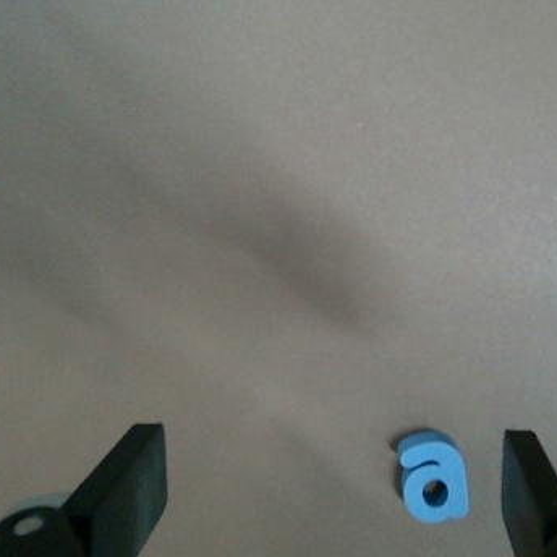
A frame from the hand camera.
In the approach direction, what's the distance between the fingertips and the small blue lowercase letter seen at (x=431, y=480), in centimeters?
About 6.2 cm.
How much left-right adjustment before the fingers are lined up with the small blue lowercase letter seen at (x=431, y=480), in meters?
0.031 m right.
